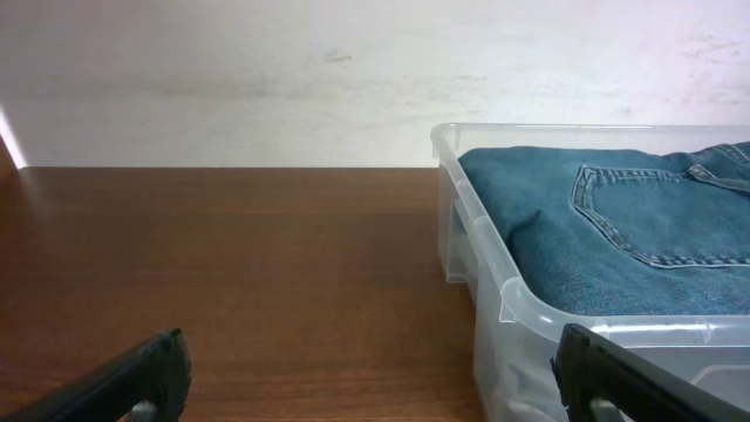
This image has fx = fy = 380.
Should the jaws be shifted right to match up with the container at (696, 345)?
Yes.

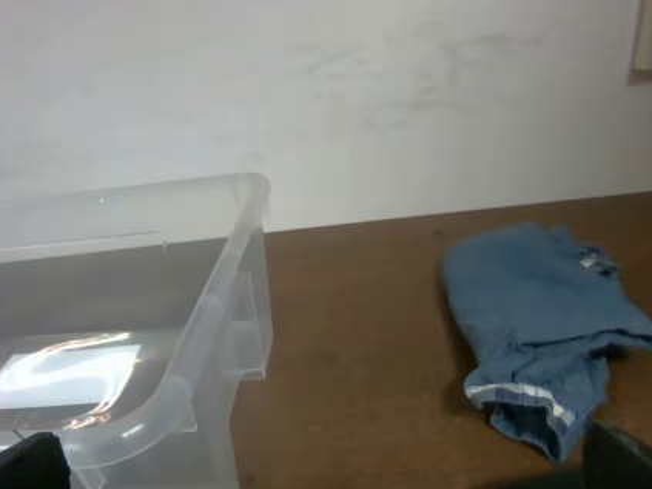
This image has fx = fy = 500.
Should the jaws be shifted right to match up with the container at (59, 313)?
No.

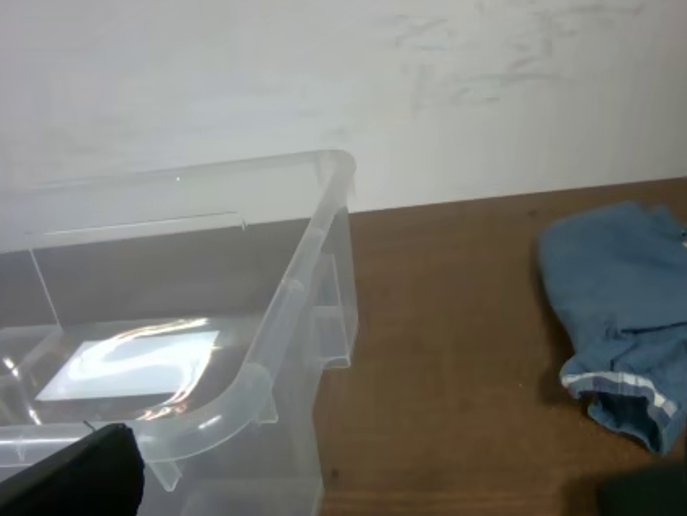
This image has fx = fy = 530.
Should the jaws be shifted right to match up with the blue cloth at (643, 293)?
Yes.

